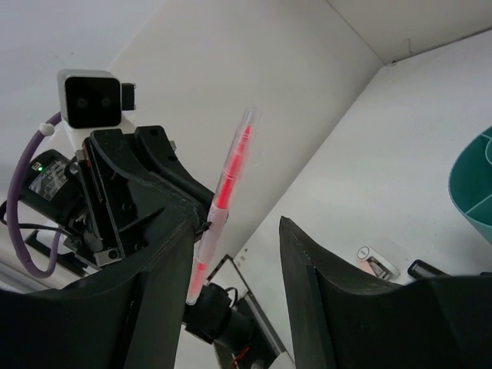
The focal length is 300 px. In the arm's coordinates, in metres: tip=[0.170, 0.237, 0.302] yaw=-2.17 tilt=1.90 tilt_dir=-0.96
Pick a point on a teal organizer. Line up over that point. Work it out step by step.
Teal organizer: at (470, 177)
Spot straight below the gripper: below the picture
Offset right in the picture: about 0.136 m
Offset up in the picture: about 0.164 m
Picture right, in the arm's axes = (cos(yaw), sin(yaw)) = (cos(-2.17), sin(-2.17)) = (-0.564, -0.826)
Picture up, in the arm's axes = (-sin(yaw), cos(yaw)) = (0.826, -0.564)
Move = offset right * picture right + offset up * picture up = 0.136 * (-0.564, -0.826) + 0.164 * (0.826, -0.564) = (0.059, -0.205) m
Goal = tip + move = (0.170, 0.237) + (0.059, -0.205) = (0.229, 0.032) m
Distance to move = sqrt(0.059^2 + (-0.205)^2) = 0.213 m
Lined up before the move (within 0.02 m)? 0.213 >= 0.02, so no
